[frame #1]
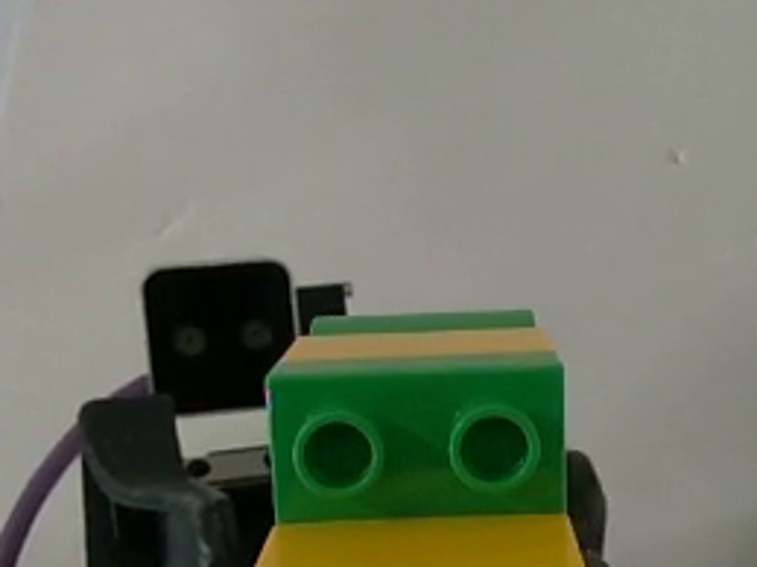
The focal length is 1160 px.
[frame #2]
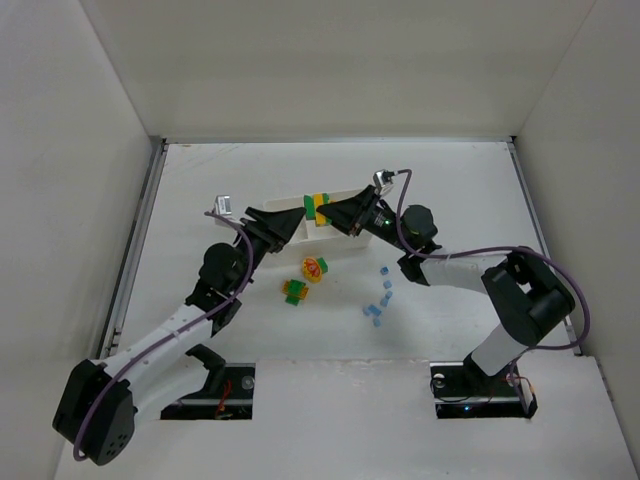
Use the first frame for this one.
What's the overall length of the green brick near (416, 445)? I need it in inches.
1.3 inches
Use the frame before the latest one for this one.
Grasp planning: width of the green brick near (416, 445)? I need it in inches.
0.7 inches
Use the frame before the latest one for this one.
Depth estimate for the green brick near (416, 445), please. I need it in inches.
5.0 inches
